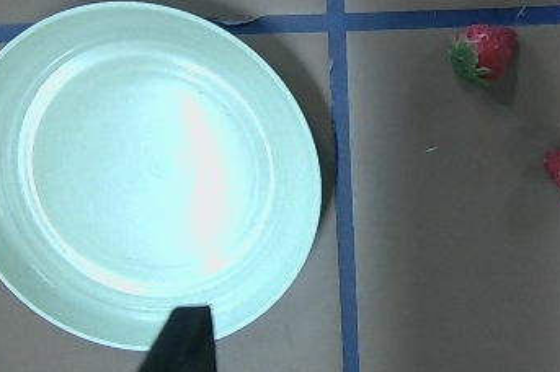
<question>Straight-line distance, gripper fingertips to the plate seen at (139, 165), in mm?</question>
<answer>About 309mm.</answer>
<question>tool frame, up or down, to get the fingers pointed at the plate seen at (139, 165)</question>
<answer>Down.</answer>
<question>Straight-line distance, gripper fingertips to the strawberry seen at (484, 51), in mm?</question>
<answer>About 241mm.</answer>
